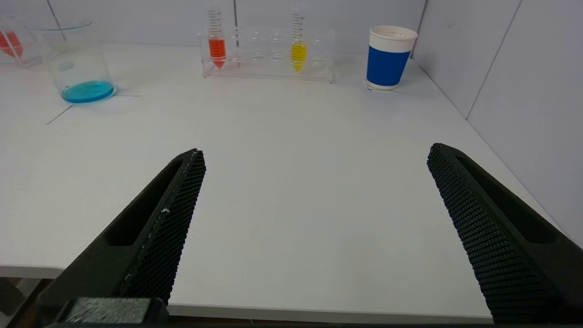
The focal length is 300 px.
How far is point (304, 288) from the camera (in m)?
0.224
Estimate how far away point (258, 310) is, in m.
0.211
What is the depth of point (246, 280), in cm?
22.8
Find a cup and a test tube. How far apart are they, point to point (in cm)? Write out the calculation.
Cup: pixel (391, 40), depth ≈ 45.9 cm
Test tube: pixel (298, 55), depth ≈ 52.0 cm
Gap across the image ≈ 14.4 cm
Depth gap = 52.0 - 45.9 = 6.1 cm
Total distance = sqrt(gap across the image^2 + depth gap^2) = sqrt(14.4^2 + 6.1^2) = 15.6 cm
